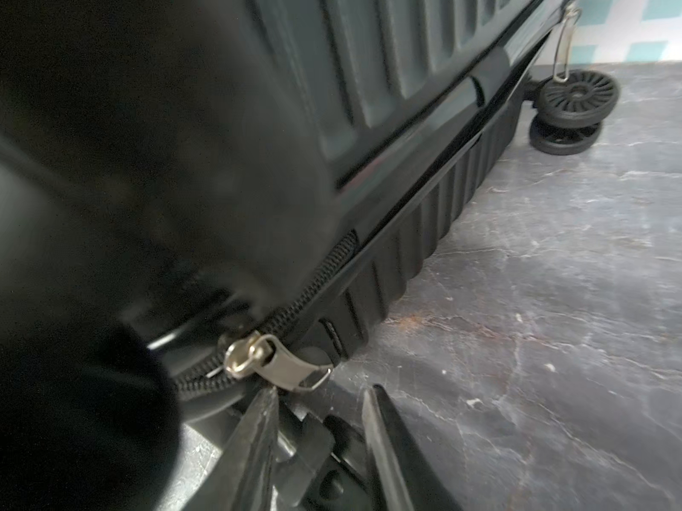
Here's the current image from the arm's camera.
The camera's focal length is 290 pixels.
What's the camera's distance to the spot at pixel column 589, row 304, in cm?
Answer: 18.8 centimeters
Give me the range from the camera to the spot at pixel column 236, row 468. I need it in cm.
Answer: 6.3 centimeters
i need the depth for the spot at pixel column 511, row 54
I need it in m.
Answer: 0.166 meters
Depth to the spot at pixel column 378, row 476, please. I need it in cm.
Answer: 7.8 centimeters
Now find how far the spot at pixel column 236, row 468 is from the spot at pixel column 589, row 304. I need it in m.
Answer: 0.216 meters
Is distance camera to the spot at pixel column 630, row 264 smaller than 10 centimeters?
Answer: no
